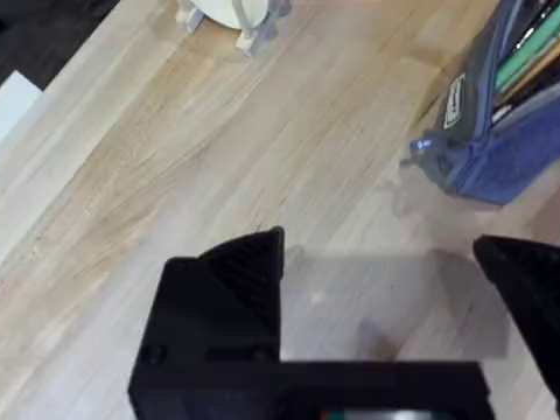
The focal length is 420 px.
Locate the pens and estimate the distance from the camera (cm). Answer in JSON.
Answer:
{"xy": [546, 42], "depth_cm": 31.7}

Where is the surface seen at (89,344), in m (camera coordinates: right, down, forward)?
(-0.159, 0.112, 0.354)

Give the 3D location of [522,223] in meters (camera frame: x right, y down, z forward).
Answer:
(0.186, 0.010, 0.324)

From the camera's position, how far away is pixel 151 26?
0.425 m

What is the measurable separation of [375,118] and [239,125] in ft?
0.391

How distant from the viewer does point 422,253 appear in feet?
1.081

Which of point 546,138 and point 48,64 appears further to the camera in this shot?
point 48,64

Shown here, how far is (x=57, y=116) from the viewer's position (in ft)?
1.367

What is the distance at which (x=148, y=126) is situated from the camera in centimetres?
39.7

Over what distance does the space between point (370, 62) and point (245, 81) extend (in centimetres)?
11.4

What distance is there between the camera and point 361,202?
1.141 feet

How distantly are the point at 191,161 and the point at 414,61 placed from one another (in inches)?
8.46

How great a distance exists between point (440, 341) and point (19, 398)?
342 mm

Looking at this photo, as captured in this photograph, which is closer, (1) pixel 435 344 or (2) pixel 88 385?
(1) pixel 435 344

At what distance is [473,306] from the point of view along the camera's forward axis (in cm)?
31.4

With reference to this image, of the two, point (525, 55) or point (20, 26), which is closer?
point (525, 55)

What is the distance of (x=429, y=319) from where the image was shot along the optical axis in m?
0.317

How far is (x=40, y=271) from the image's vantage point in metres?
0.378
